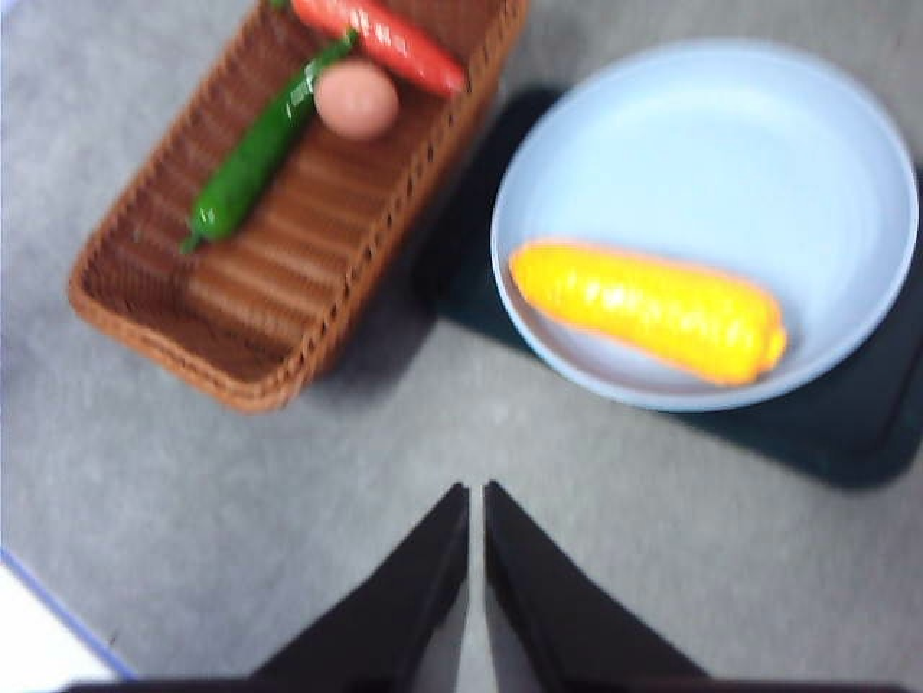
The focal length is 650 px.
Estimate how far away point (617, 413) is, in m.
0.332
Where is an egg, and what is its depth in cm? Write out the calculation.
Pixel: (356, 100)
Edges: (338, 63), (375, 138)
Span in the image = √((375 - 338)² + (138 - 63)²) = 84 px
True span ≈ 5.2 cm
Depth = focal length · true span / span in the image = 650 · 5.2 / 84 = 40.2 cm
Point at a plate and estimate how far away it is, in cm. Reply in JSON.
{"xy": [742, 158], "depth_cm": 35.5}
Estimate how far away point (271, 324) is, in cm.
41.0
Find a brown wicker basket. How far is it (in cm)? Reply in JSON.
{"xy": [248, 316], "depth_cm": 41.8}
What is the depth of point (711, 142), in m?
0.363
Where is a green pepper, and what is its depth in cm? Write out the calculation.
Pixel: (235, 186)
Edges: (192, 251), (329, 45)
Span in the image = √((329 - 192)² + (251 - 45)²) = 247 px
True span ≈ 16.3 cm
Depth = focal length · true span / span in the image = 650 · 16.3 / 247 = 42.9 cm
